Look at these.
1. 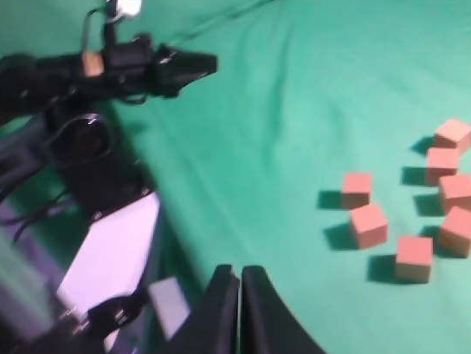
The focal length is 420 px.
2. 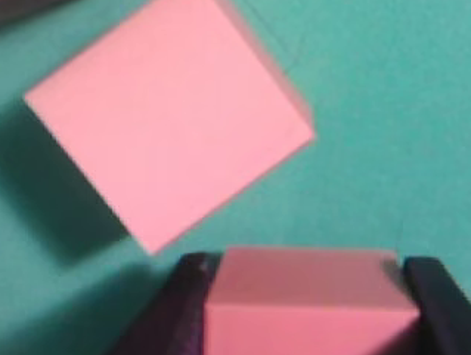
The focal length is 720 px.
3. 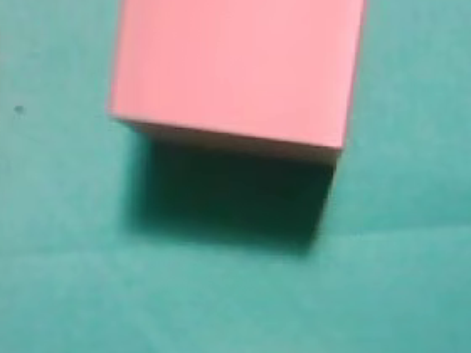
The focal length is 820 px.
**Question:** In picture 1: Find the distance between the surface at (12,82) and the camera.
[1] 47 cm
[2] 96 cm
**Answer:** [1]

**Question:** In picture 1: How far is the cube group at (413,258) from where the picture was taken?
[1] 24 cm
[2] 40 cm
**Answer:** [2]

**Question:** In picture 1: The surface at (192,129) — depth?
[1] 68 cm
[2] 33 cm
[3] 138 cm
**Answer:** [1]

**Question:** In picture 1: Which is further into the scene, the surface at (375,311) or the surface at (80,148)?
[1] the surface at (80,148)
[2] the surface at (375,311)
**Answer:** [1]

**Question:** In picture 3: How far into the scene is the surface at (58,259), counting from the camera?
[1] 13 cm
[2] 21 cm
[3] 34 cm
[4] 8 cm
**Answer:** [1]

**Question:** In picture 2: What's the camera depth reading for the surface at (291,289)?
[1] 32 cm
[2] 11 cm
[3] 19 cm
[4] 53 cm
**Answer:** [2]

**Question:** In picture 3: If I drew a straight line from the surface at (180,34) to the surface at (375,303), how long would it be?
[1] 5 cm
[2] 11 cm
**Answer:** [1]

